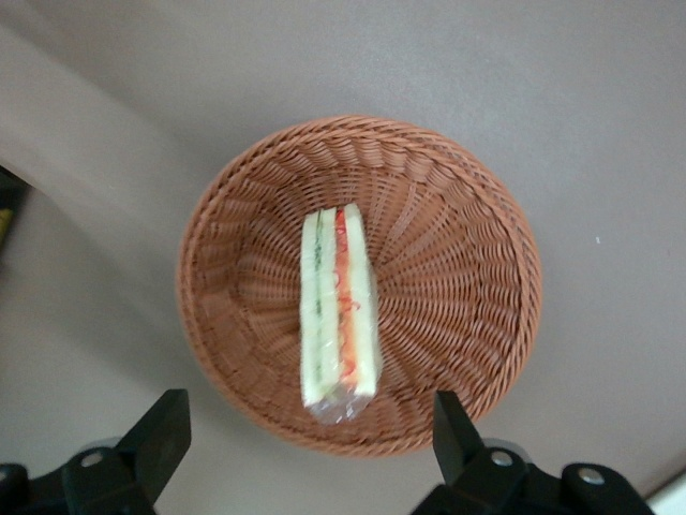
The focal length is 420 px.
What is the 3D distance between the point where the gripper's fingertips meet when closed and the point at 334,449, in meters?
0.242

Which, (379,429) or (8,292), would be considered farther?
(8,292)

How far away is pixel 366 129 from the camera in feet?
0.957

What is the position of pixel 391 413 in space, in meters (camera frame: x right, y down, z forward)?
(0.043, 0.140, 0.387)

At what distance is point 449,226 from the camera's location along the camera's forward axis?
1.150 feet

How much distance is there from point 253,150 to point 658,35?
0.311 m

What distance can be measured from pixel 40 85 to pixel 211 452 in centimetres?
39.4

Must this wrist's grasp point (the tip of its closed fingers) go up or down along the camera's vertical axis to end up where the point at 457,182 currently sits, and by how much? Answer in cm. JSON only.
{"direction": "up", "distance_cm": 11.2}

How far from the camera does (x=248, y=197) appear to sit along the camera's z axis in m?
0.338

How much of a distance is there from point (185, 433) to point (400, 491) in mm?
381

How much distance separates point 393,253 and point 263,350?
6.18 inches

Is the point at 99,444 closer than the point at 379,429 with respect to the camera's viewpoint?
No

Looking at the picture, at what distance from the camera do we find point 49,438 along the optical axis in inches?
18.56

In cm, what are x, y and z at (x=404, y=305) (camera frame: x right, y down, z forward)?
(5.3, 3.8, 37.4)

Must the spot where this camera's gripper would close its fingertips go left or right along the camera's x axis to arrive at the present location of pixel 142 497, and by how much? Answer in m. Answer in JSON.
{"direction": "left", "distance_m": 0.030}

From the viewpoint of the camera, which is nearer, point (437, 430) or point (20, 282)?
point (437, 430)

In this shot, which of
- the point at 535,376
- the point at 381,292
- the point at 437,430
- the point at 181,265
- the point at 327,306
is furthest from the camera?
the point at 535,376

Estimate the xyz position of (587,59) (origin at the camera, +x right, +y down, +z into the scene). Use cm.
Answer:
(18.4, -15.5, 31.5)

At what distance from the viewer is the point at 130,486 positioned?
89 mm

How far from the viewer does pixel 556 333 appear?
383 millimetres

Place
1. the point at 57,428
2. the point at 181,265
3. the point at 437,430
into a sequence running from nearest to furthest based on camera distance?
the point at 437,430 → the point at 181,265 → the point at 57,428

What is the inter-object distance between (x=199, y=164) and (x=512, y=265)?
276 mm

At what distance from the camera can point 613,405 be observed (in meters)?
0.401

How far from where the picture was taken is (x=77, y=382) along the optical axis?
0.446m

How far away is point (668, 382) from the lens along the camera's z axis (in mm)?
389

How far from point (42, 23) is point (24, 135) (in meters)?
0.096

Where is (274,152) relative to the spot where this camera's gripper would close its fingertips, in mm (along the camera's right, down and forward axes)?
(-40, -133, 140)
